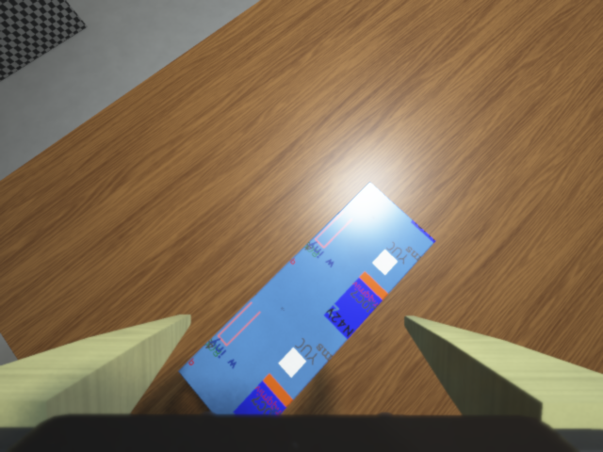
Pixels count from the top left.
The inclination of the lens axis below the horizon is 77°.
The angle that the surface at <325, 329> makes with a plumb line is 90°.
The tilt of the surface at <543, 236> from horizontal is 0°.
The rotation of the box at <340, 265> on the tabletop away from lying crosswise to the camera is 45°.
